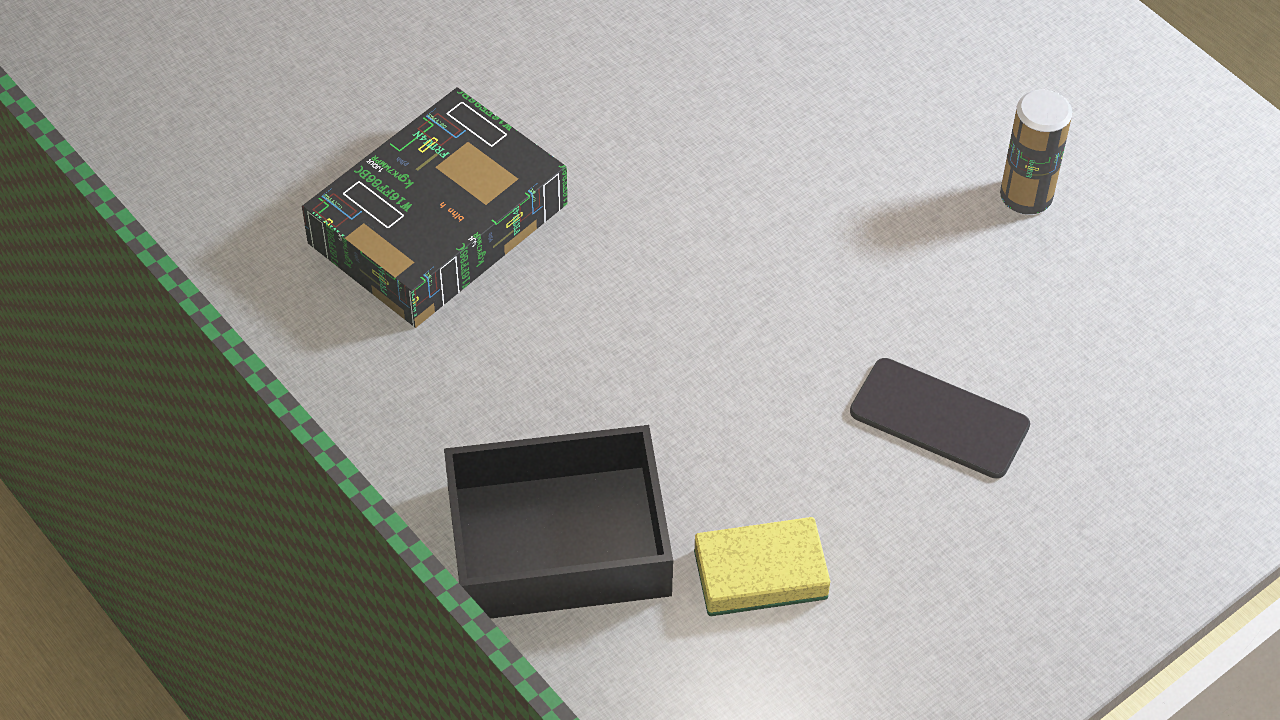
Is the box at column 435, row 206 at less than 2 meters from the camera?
nope
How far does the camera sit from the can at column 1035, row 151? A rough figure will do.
~2.4 meters
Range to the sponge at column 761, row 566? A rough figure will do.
~2.2 meters
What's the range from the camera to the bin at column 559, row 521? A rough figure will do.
~2.2 meters
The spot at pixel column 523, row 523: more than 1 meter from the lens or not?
yep
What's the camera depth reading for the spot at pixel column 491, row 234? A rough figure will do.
~2.4 meters
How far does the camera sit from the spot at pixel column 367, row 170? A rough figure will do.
~2.4 meters
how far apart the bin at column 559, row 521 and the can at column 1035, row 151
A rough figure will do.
~0.6 meters
